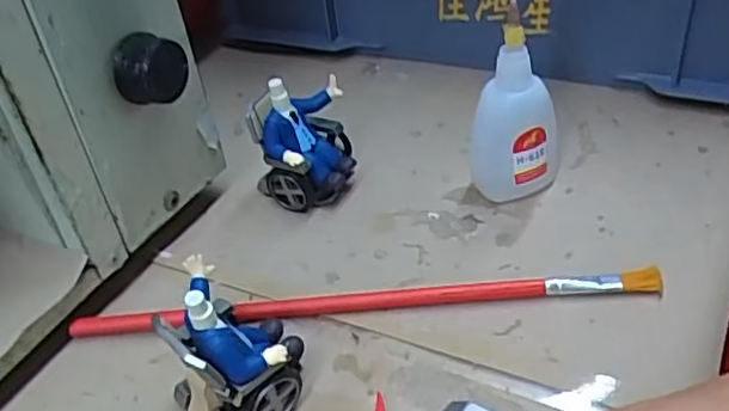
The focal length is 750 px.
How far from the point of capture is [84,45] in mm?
316

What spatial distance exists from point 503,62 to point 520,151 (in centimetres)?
4.5

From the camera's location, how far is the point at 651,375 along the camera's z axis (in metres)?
0.30

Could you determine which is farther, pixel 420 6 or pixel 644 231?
pixel 420 6

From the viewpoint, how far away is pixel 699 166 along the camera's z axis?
399 millimetres

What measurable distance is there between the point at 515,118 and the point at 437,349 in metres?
0.12

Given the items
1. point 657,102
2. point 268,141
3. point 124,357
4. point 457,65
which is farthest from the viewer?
point 457,65

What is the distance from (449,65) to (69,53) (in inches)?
10.40

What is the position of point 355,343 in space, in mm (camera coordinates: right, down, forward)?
(-4, 60, 326)

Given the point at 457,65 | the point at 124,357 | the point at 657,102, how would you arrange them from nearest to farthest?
1. the point at 124,357
2. the point at 657,102
3. the point at 457,65

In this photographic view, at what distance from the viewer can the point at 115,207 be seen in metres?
0.35

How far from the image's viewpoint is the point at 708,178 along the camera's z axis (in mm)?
390

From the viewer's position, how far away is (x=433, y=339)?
321 millimetres

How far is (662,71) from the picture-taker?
0.44m

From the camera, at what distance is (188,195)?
1.281 feet

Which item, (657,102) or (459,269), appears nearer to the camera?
(459,269)

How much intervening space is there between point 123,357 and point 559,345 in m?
0.19

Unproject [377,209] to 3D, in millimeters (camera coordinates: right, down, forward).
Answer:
(7, 2, 397)

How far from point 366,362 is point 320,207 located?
11.1 cm

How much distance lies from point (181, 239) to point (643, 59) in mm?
282

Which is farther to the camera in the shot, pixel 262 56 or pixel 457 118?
pixel 262 56

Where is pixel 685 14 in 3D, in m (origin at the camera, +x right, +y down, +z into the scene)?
(0.174, -0.103, 0.409)

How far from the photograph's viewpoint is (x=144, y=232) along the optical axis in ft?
1.21
